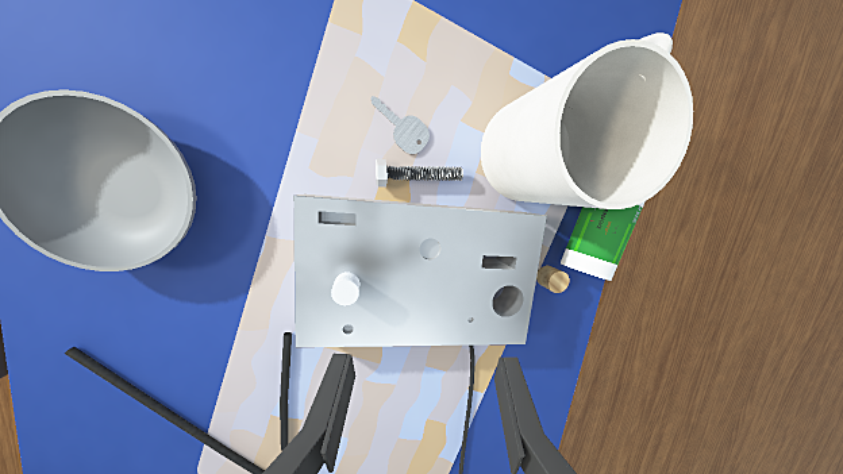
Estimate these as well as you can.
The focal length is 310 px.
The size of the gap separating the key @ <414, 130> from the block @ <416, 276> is 4cm.
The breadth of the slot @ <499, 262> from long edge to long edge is 1cm.
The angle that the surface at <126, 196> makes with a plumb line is 90 deg.
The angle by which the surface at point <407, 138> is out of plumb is 90 deg.
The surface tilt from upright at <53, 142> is 50 deg.
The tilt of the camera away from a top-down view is 13 deg.
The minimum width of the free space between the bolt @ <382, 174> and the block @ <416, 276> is 1cm.
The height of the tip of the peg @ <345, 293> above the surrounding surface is 2cm.
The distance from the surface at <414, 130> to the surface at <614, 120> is 15cm.
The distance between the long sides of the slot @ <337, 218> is 1cm.
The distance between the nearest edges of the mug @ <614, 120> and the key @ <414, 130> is 5cm.
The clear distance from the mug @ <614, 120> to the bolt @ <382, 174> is 2cm.
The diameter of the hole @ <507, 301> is 3cm.
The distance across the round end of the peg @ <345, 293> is 2cm.
